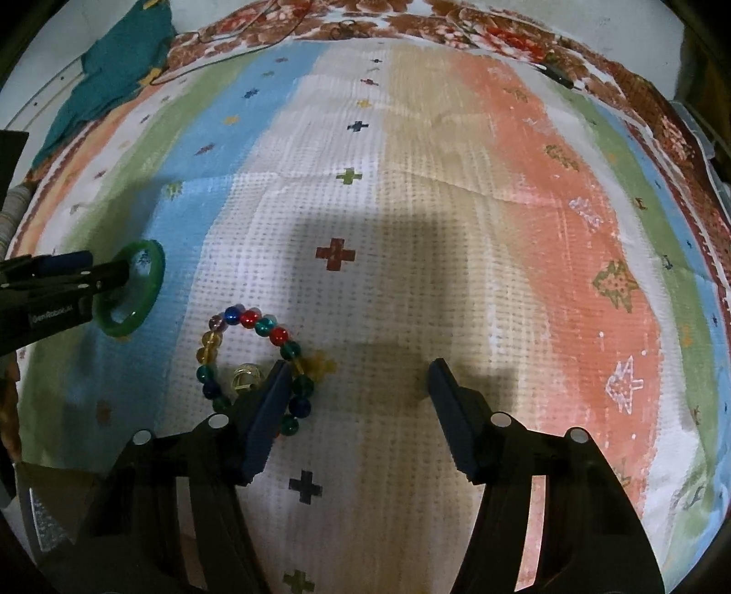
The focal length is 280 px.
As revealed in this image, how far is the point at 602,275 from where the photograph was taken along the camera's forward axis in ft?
0.460

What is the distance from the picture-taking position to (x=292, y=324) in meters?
0.130

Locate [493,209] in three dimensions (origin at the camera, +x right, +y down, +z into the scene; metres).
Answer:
(0.080, -0.056, 0.157)

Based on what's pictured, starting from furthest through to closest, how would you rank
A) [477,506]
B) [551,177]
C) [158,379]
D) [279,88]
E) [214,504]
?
[279,88]
[551,177]
[158,379]
[477,506]
[214,504]

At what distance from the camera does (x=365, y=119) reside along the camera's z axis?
0.199 m

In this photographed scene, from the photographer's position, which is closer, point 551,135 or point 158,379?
point 158,379

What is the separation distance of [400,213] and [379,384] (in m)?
0.093

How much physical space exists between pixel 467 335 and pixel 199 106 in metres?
0.380

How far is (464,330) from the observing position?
12.8 centimetres

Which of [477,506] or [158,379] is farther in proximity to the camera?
[158,379]

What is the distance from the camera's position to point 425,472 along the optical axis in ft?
0.335

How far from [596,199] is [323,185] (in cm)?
22.9

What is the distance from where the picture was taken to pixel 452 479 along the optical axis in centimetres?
10.1

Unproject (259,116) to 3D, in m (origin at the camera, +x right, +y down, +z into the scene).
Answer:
(-0.101, -0.175, 0.215)

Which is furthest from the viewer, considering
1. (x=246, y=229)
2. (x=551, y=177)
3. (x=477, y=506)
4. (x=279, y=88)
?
(x=279, y=88)

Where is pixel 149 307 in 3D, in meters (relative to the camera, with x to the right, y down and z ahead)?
(-0.134, 0.005, 0.138)

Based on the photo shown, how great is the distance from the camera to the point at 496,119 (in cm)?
21.1

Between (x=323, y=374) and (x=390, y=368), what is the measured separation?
30mm

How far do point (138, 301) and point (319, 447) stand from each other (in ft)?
0.481

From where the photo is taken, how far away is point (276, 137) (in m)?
0.194

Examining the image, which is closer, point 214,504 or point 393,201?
point 214,504

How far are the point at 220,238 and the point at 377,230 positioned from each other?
0.311 ft

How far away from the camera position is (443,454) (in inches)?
4.15
